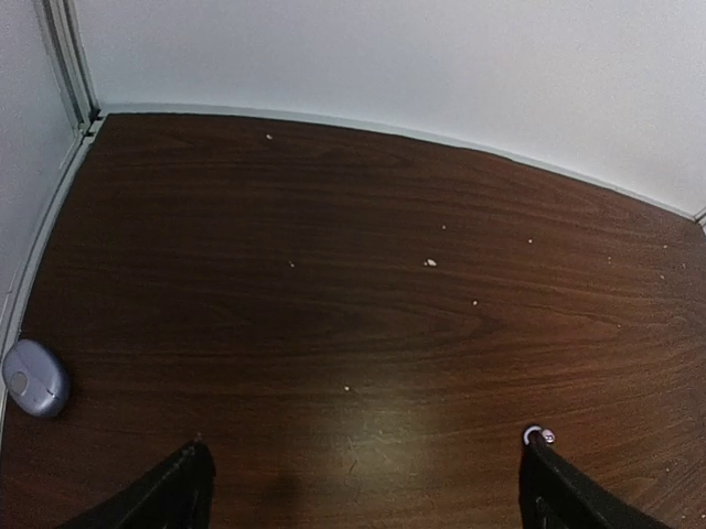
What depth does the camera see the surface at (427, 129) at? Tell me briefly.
Around 444 millimeters.
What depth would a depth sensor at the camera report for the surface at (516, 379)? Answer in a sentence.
The depth is 306 millimeters.
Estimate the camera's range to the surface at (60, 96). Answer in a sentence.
I'd estimate 292 millimeters.
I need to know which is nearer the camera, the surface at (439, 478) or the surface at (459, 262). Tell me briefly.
the surface at (439, 478)
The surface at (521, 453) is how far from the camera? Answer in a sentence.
The surface at (521, 453) sits about 272 millimeters away.
